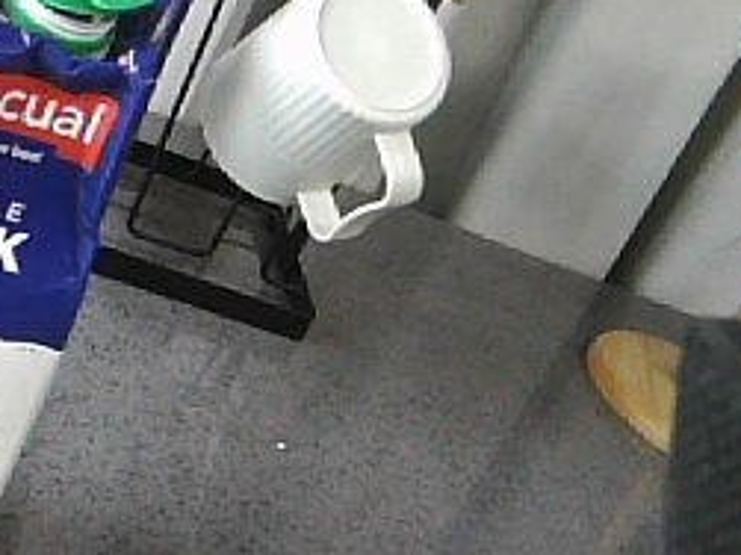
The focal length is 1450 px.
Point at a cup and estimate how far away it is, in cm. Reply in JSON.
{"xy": [314, 101], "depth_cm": 59.8}
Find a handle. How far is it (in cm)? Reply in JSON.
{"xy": [329, 222], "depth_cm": 64.8}
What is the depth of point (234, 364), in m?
0.618
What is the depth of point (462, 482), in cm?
62.2
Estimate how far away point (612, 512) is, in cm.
66.4
